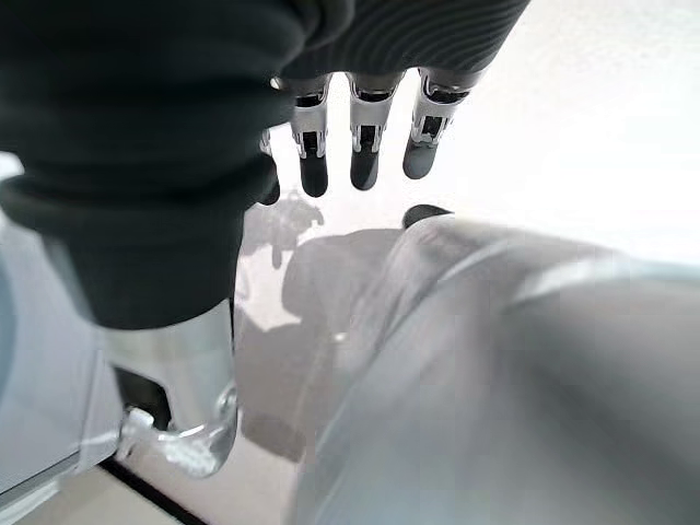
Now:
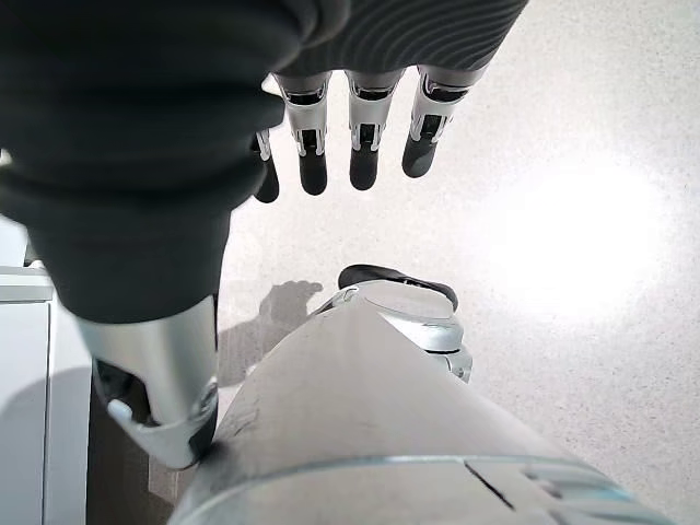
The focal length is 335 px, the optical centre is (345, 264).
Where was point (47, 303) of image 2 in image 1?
hidden
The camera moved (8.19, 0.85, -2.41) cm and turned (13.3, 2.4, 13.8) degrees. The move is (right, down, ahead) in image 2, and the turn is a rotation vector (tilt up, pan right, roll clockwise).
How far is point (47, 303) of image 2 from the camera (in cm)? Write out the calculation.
Match in image 1: hidden, so can't triangulate
Depth by eye ≈ 50.5 cm
